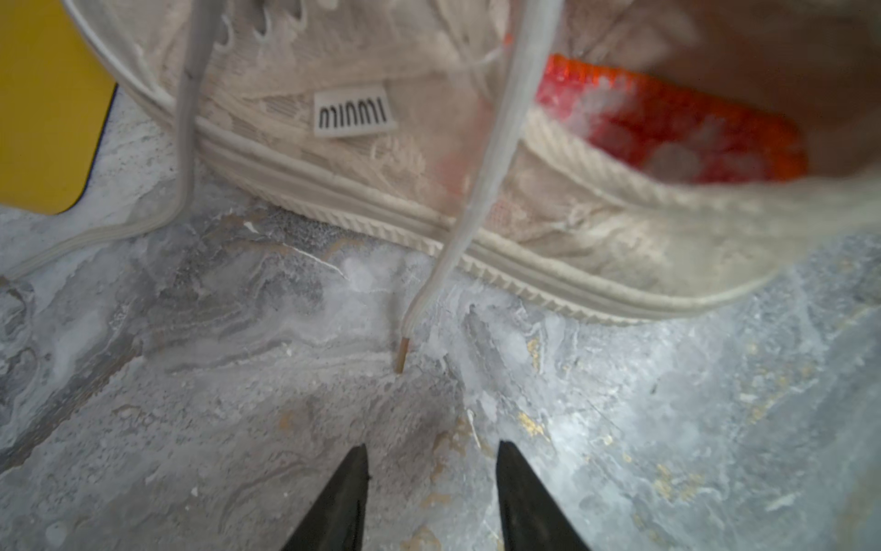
- Would the shoe be in the half of this photo touching the neighbouring image if the neighbour went on the right?
- Yes.
- In image pixel coordinates, with x growing rightward, does the shoe have a larger x value than the white tag at x=353, y=111?
- Yes.
